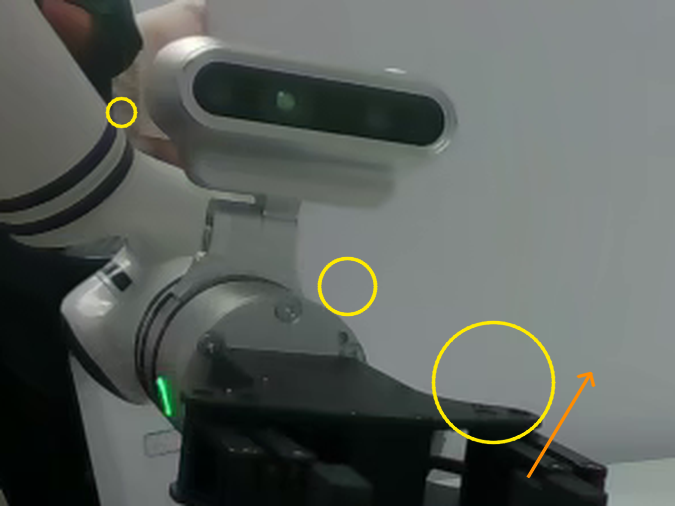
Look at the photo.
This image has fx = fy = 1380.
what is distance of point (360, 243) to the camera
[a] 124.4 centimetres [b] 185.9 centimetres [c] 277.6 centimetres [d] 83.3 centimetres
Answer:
d
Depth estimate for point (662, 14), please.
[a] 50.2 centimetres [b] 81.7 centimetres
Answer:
b
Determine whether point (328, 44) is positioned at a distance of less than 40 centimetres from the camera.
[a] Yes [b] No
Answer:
b
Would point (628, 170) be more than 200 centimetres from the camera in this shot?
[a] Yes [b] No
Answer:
b
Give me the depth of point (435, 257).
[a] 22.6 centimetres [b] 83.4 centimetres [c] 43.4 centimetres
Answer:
b
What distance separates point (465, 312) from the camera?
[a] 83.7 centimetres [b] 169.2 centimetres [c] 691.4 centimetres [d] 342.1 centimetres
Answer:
a
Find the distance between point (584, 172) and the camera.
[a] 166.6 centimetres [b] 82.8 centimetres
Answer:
b
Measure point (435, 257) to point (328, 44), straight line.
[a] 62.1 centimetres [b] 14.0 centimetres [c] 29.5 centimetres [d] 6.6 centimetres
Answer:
b
